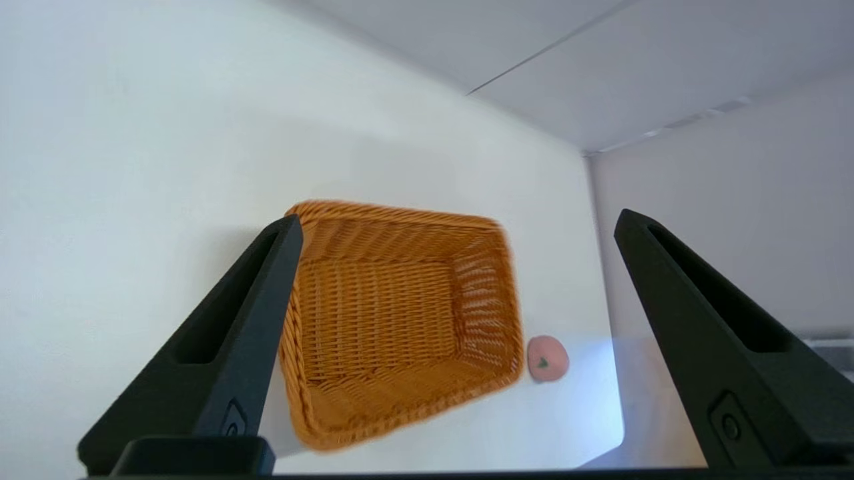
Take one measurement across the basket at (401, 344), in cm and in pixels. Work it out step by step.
Real span ≈ 19.9 cm
Edge pixels: (381, 207), (411, 421)
Span in pixels = √((411 - 381)² + (421 - 207)²) = 216 px
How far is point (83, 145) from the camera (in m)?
0.334
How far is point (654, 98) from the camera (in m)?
0.694
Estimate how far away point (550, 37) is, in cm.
55.5
